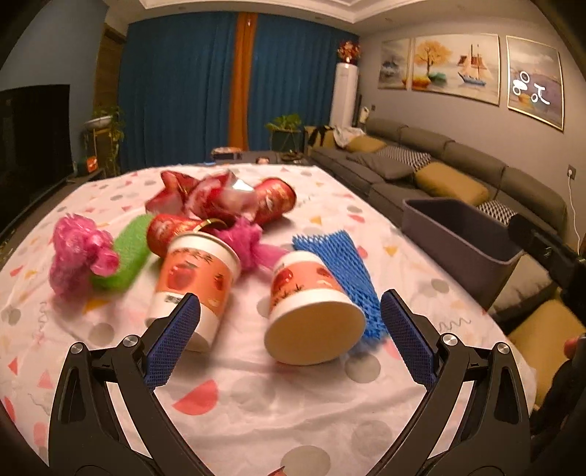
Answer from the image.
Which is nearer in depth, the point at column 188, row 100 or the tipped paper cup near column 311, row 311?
The tipped paper cup near column 311, row 311 is nearer the lens.

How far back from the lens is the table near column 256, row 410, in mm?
The depth is 119 millimetres.

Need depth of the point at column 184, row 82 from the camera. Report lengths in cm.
231.1 centimetres from the camera.

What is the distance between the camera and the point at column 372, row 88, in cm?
Somewhere near 266.3 centimetres.

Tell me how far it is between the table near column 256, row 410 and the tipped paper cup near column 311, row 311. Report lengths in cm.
~8.6 centimetres

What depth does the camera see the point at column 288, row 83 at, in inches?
Approximately 109.0 inches.

